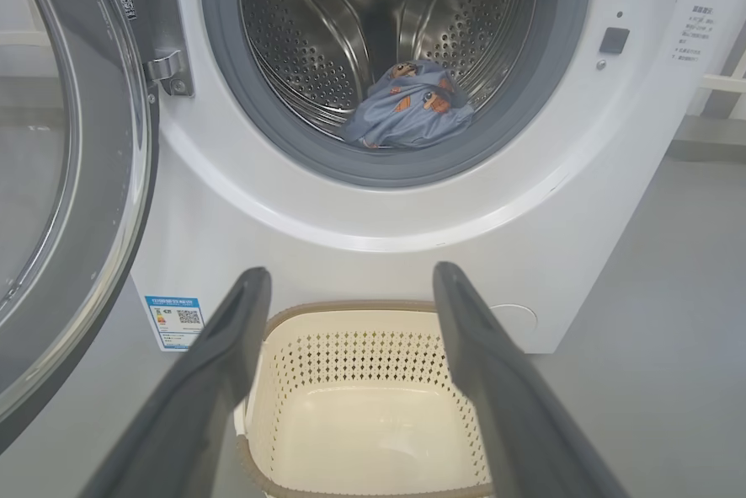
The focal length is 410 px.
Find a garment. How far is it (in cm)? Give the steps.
Position in the image: (413, 113)
Edge pixels: (365, 146), (451, 80)
Size in the image = sqrt((451 - 365)^2 + (146 - 80)^2) = 108 px
Physical size: about 12.1 cm
Depth = focal length * physical size / size in the image = 410 * 12.1 / 108 = 45.9 cm
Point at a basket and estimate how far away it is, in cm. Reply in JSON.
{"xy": [357, 426], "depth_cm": 51.7}
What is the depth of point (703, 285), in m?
0.764
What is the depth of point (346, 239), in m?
0.470
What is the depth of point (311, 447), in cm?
49.4
